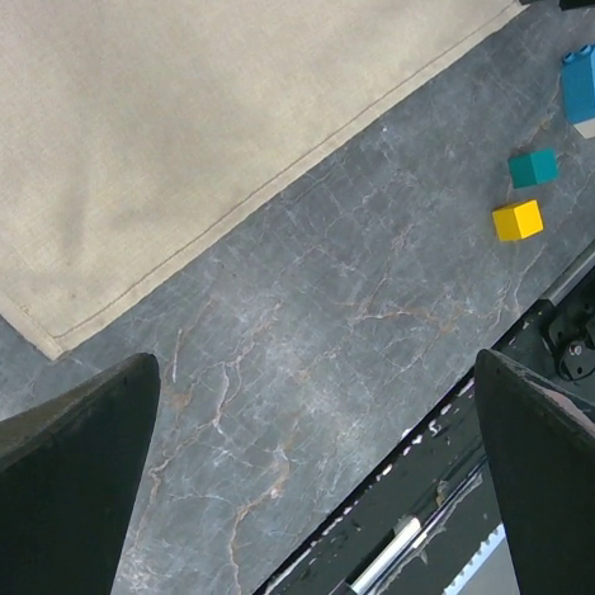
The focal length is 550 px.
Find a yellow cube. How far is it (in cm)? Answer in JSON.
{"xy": [518, 220], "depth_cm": 42.8}
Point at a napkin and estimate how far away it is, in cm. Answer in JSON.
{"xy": [91, 138], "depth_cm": 32.0}
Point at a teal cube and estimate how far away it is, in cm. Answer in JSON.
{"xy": [534, 166], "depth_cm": 43.6}
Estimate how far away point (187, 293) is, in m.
0.34
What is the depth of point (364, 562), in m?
0.40
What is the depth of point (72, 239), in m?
0.32
